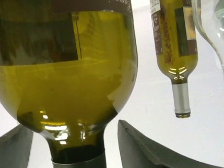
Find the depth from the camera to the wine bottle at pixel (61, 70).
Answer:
85 mm
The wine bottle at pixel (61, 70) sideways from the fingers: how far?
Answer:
4 mm left
